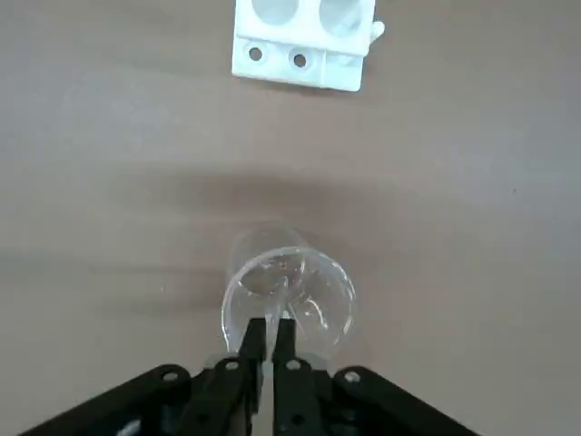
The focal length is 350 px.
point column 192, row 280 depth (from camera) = 28.5 cm
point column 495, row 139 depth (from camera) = 31.7 cm
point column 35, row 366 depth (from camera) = 27.2 cm
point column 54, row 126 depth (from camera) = 24.5 cm
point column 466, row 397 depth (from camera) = 36.5 cm
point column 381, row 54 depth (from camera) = 28.2 cm
